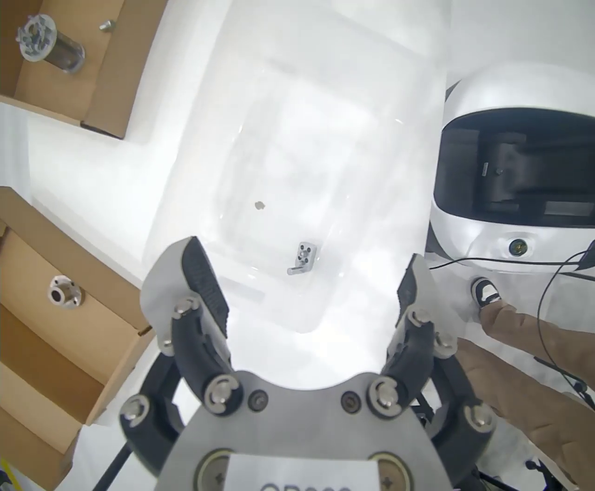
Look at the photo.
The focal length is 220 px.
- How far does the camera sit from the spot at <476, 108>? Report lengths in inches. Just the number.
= 21.1
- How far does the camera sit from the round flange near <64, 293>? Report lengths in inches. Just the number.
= 12.0
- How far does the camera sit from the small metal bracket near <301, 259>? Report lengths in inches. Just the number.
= 12.4
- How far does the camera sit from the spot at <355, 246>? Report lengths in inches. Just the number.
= 12.6
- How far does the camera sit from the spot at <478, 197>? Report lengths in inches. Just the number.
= 24.0
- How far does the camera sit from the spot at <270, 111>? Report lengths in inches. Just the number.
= 11.3
